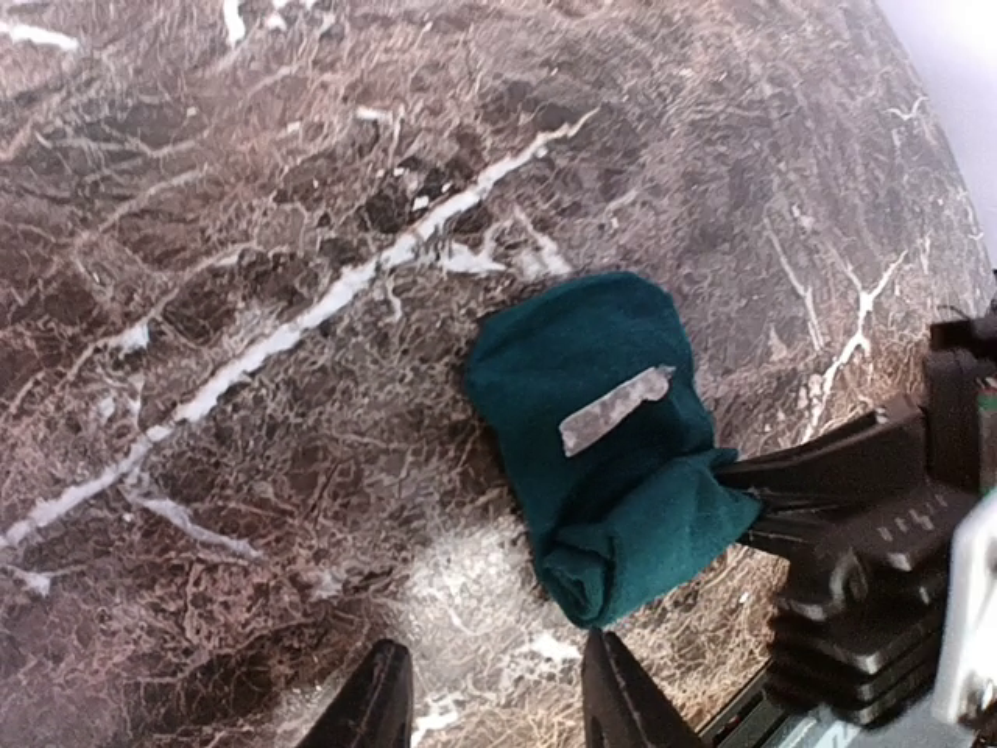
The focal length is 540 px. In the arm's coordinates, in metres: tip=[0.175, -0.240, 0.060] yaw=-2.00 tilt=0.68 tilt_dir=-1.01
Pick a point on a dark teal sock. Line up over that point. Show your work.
Dark teal sock: pixel (631, 515)
Where the gripper would land: (416, 589)
Offset right in the image ≈ 0.053 m
Offset up in the image ≈ 0.020 m
Image right, in the arm's axes = (cos(yaw), sin(yaw)) = (cos(-2.00), sin(-2.00)) = (-0.416, -0.909)
Image up, in the arm's axes = (-sin(yaw), cos(yaw)) = (0.909, -0.416)
Move = offset right · image right + offset up · image up = 0.053 · (-0.416, -0.909) + 0.020 · (0.909, -0.416) = (-0.004, -0.056) m
New position = tip + move = (0.175, -0.240) + (-0.004, -0.056) = (0.171, -0.296) m
Length of the move = √((-0.004)² + (-0.056)²) = 0.056 m
Lined up already (within 0.02 m)? 0.056 ≥ 0.02, so no
